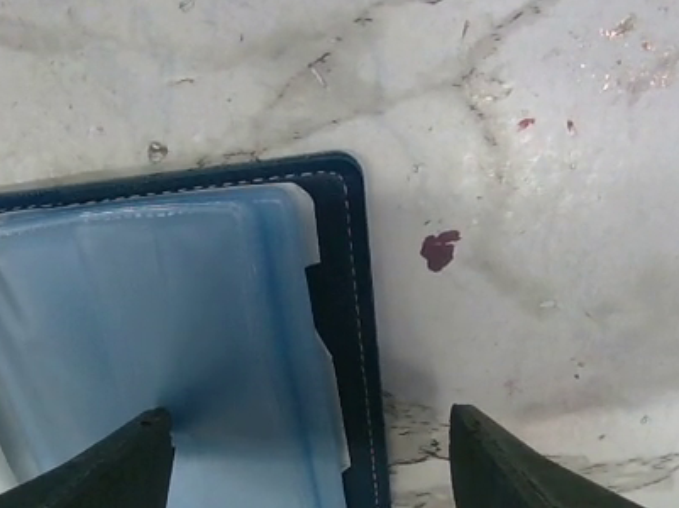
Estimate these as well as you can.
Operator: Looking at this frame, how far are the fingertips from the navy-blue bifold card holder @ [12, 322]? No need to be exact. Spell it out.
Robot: seven centimetres
